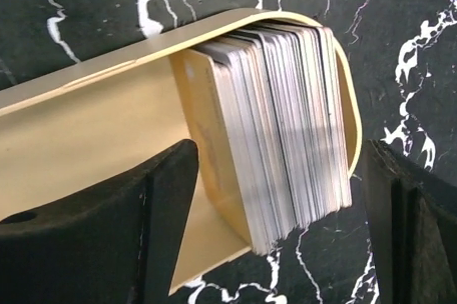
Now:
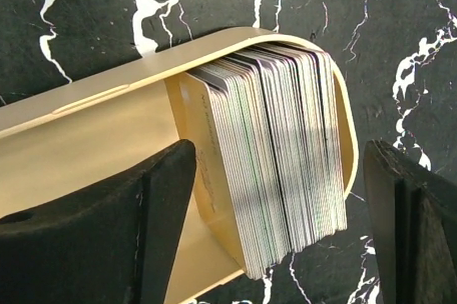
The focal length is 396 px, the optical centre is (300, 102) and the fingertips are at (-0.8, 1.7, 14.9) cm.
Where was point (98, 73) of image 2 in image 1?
[105, 53]
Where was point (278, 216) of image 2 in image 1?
[283, 193]
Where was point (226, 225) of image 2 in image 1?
[233, 205]
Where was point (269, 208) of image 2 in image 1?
[274, 186]
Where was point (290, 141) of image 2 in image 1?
[294, 117]
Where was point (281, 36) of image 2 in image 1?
[283, 13]
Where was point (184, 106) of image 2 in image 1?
[189, 83]
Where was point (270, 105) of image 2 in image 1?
[273, 79]
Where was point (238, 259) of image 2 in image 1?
[244, 237]
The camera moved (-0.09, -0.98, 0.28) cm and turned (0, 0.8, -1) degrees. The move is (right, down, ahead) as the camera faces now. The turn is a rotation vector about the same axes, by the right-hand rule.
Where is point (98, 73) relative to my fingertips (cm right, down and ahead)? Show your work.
Same point in image 1: (105, 53)
Lens distortion: small
With the camera's turn undone = (105, 53) rotated by (0, -0.8, 1) degrees = (99, 49)
Disparity in y = 49 - 73 = -24 px
Pixels from centre = 49 - 102 = -53 px
Depth = (focal length × move down - pixels from centre × move ahead) / disparity = (396 × (-0.98) - (-53) × 0.28) / (-24) = (-388.08 - (-14.84)) / (-24) = -373.24 / (-24) = 15.6 cm
Right of the camera = (x - centre x) × depth / focal length = (98 - 300) × 15.6 / 396 = -8.0 cm
Down from the camera = (y - centre y) × depth / focal length = (73 - 102) × 15.6 / 396 = -1.1 cm
Offset = (right, down, depth) - fingertips = (-8.0, -1.1, 15.6) - (-0.8, 1.7, 14.9) = (-7.2, -2.8, 0.7) cm
Between the fingers? no
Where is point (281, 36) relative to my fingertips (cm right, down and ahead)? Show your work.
Same point in image 1: (283, 13)
Lens distortion: small
With the camera's turn undone = (283, 13) rotated by (0, -0.8, 1) degrees = (279, 13)
Disparity in y = 13 - 36 = -23 px
Pixels from centre = 13 - 102 = -89 px
Depth = (focal length × move down - pixels from centre × move ahead) / disparity = (396 × (-0.98) - (-89) × 0.28) / (-23) = (-388.08 - (-24.92)) / (-23) = -363.16 / (-23) = 15.8 cm
Right of the camera = (x - centre x) × depth / focal length = (281 - 300) × 15.8 / 396 = -0.8 cm
Down from the camera = (y - centre y) × depth / focal length = (36 - 102) × 15.8 / 396 = -2.6 cm
Offset = (right, down, depth) - fingertips = (-0.8, -2.6, 15.8) - (-0.8, 1.7, 14.9) = (0.0, -4.3, 0.9) cm
Between the fingers? no
